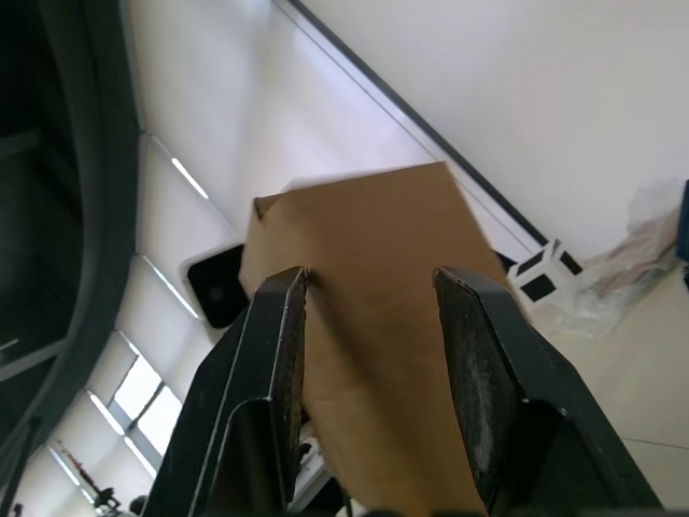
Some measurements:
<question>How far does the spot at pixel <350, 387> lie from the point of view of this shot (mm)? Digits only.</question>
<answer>104</answer>
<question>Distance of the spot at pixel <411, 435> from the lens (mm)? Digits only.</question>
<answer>93</answer>
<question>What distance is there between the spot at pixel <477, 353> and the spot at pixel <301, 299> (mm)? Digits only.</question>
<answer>35</answer>
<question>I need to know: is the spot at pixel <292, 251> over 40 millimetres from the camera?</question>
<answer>Yes</answer>
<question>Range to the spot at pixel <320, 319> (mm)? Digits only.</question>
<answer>105</answer>
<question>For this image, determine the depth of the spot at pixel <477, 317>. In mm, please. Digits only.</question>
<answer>74</answer>
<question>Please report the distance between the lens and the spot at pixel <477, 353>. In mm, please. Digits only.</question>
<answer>73</answer>
